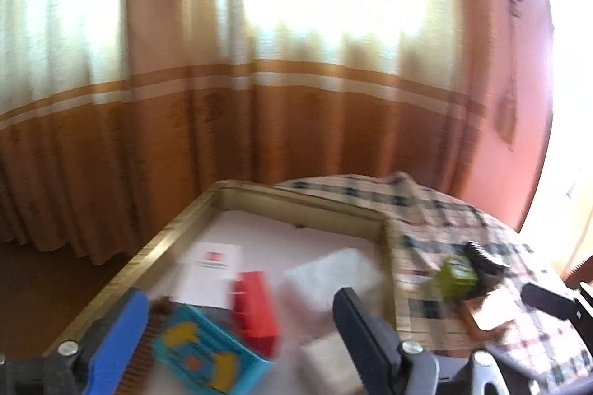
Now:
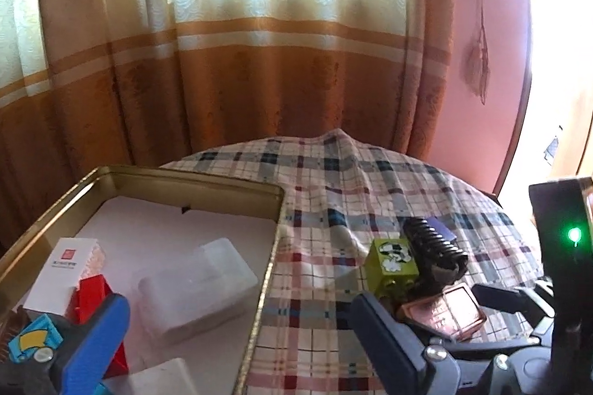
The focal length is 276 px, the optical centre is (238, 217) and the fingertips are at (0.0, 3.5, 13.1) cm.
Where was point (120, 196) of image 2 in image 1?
[235, 209]
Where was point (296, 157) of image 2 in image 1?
[371, 193]
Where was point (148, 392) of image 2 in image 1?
[326, 356]
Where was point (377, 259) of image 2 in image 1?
[447, 269]
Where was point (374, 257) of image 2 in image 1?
[445, 267]
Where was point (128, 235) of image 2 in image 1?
[253, 244]
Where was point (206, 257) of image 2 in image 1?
[341, 261]
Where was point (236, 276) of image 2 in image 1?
[366, 275]
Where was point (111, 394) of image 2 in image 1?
[273, 370]
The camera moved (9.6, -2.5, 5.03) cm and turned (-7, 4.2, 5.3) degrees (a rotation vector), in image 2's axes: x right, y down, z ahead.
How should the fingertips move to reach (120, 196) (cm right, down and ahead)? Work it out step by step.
Match in image 1: (235, 209)
Lens distortion: too large to triangulate
Depth by eye ≈ 28.0 cm
Right of the camera ≈ -12.8 cm
Down from the camera ≈ -2.4 cm
Offset = (right, down, depth) − fingertips = (-12.8, -2.4, 28.0) − (0.0, 3.5, 13.1) = (-12.8, -5.9, 14.9) cm
If I closed now, would that point be between the fingertips? no
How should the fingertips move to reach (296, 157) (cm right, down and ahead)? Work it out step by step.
Match in image 1: (371, 193)
Lens distortion: too large to triangulate
Depth by eye ≈ 34.8 cm
Right of the camera ≈ 7.6 cm
Down from the camera ≈ -7.9 cm
Offset = (right, down, depth) − fingertips = (7.6, -7.9, 34.8) − (0.0, 3.5, 13.1) = (7.6, -11.4, 21.7) cm
If I closed now, would that point be between the fingertips? no
